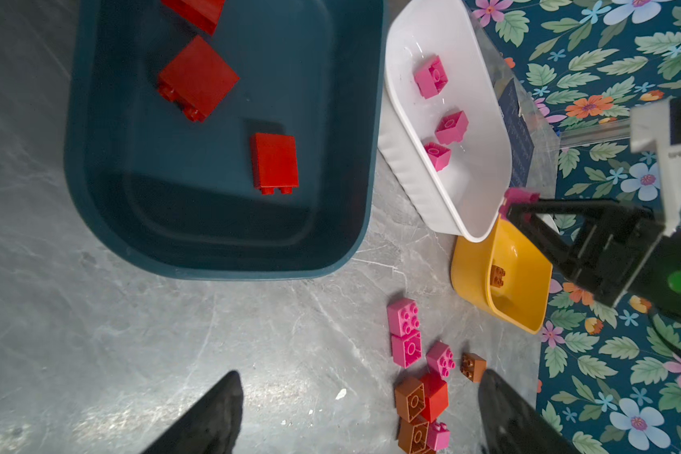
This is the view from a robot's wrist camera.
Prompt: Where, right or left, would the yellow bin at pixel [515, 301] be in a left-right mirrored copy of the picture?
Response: Left

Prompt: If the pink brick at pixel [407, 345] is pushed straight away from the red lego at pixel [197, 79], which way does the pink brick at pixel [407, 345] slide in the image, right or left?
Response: Right

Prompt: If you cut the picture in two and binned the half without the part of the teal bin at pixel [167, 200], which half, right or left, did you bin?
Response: Right

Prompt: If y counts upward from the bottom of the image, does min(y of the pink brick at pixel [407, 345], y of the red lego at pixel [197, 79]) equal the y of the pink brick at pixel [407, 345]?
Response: Yes

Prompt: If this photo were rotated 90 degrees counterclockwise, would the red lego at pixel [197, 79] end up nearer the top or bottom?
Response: Bottom

